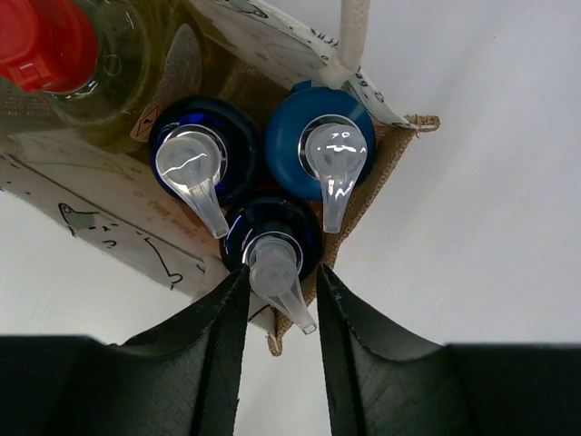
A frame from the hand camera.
How wide is the blue-capped bottle @ [204, 144], for grasping purposes? Roughly is fine. Reply in plain English. -> From the image, the width of the blue-capped bottle @ [204, 144] is estimated at 5 cm.
Which is nearer in depth, the bag or the red cap? Reply in plain English. -> Of the bag and the red cap, the lower depth value goes to the red cap.
how far away is the blue-capped bottle @ [204, 144] from the camera in this shot
Roughly is fine. Reply in plain English. -> The z-distance from the camera to the blue-capped bottle @ [204, 144] is 13 cm.
